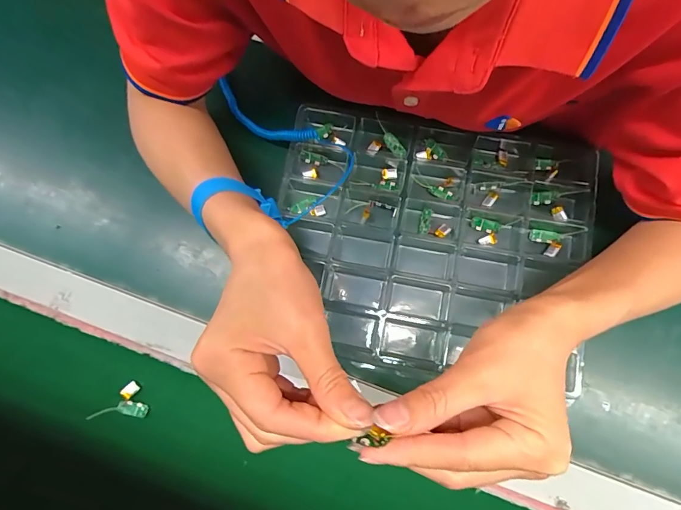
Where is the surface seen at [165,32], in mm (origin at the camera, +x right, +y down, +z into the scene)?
(-123, -157, 283)

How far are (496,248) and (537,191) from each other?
69 mm

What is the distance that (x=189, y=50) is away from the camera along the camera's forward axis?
0.980ft

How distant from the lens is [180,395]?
766mm

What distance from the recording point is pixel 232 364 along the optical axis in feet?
0.605

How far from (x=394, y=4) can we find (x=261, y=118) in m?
0.365

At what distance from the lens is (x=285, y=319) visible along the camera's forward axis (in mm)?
199

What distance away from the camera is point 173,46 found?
292 mm

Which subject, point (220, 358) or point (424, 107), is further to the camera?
point (424, 107)

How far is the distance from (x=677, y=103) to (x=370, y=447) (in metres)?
0.270

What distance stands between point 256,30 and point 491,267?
11.31 inches

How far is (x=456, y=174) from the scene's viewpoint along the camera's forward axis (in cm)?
38.0

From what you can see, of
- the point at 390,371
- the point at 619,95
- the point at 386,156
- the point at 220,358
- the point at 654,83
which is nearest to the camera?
the point at 220,358

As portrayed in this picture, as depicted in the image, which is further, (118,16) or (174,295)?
(174,295)

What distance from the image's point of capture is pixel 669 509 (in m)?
0.315

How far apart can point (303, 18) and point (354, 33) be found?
0.060 metres

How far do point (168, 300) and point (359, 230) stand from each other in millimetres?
199

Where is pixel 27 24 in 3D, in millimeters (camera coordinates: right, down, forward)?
(-451, -333, 586)

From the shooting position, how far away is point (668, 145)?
25.2 cm

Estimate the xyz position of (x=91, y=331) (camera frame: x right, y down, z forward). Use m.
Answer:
(-0.237, 0.073, 0.386)

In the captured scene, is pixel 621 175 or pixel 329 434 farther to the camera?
pixel 621 175

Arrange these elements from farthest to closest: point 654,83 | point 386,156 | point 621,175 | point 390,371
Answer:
point 386,156 > point 390,371 > point 621,175 > point 654,83

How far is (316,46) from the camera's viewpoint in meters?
0.296
